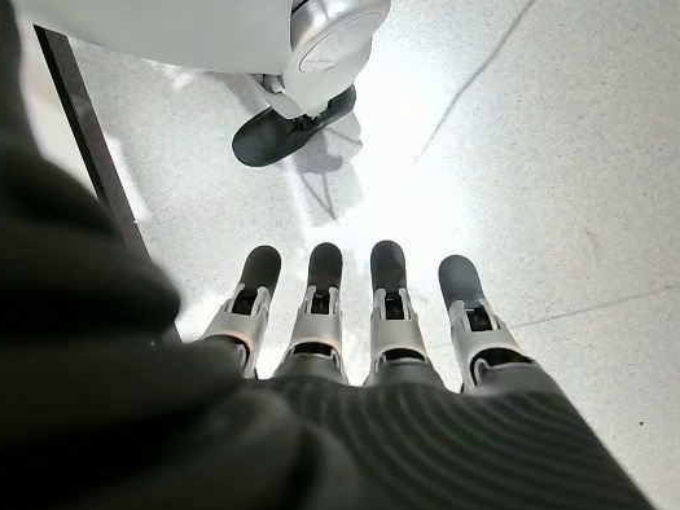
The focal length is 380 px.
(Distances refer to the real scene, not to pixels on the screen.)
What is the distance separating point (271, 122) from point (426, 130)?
0.210 m

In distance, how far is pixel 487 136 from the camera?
538mm

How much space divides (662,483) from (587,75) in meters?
0.614

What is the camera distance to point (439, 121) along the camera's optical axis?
53.4 cm

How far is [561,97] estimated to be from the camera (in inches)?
20.91

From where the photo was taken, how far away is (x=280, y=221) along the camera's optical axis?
556mm

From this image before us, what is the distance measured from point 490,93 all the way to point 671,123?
0.812 feet

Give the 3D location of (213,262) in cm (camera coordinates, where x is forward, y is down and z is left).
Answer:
(56.6, 1.0, 18.8)

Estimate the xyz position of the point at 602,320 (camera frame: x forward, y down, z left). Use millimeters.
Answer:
(569, 94, -377)

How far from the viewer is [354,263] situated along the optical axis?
56.1 cm

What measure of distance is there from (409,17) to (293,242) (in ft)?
1.102

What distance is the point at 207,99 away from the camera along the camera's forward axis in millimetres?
534

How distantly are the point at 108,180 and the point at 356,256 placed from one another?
1.195 ft

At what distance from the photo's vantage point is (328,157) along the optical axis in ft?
1.776

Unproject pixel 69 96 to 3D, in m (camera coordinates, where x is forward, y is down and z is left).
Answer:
(0.497, -0.208, 0.354)

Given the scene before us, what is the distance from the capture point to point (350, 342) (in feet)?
1.903

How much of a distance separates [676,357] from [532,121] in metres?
0.404

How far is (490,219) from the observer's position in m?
0.553
